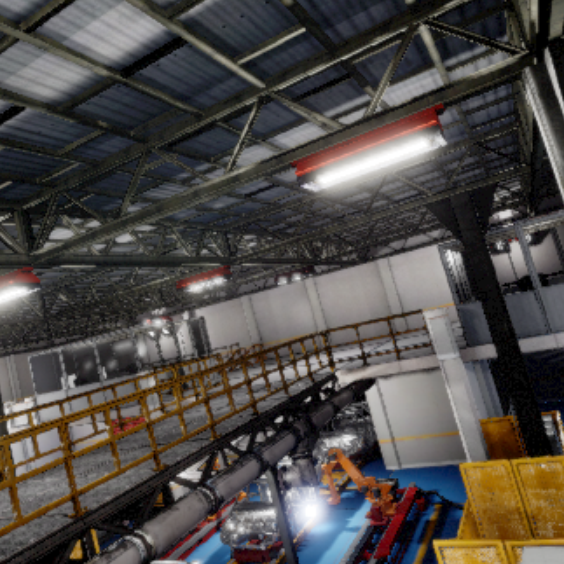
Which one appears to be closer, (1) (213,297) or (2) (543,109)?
(2) (543,109)

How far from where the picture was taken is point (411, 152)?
6875mm

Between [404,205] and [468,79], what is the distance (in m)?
7.88

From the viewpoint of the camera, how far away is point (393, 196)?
18.6 m

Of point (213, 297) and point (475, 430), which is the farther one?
point (213, 297)

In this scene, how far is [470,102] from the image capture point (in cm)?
1096

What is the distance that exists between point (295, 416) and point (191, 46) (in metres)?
10.8

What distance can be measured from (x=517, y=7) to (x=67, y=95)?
482 cm

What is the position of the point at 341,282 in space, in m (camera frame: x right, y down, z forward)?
(2.85, -0.04, 30.63)

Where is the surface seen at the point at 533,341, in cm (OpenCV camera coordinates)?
(647, 156, 1663)

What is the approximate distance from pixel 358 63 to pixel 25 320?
1462 cm

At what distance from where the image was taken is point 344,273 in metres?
30.5

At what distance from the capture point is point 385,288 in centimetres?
2970

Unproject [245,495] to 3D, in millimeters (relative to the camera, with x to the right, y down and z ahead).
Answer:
(-1291, 6779, 18085)

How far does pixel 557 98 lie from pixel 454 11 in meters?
1.85

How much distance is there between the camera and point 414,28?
21.8ft

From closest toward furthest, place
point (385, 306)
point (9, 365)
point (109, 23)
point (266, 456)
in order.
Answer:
point (109, 23) → point (266, 456) → point (385, 306) → point (9, 365)

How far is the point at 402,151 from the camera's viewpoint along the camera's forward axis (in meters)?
6.70

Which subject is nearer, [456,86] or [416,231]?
[456,86]

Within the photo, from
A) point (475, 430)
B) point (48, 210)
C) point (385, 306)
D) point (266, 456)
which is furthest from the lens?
point (385, 306)

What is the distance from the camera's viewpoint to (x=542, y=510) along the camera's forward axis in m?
12.8

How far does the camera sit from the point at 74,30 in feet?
16.0

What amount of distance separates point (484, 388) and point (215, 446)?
12.4 meters
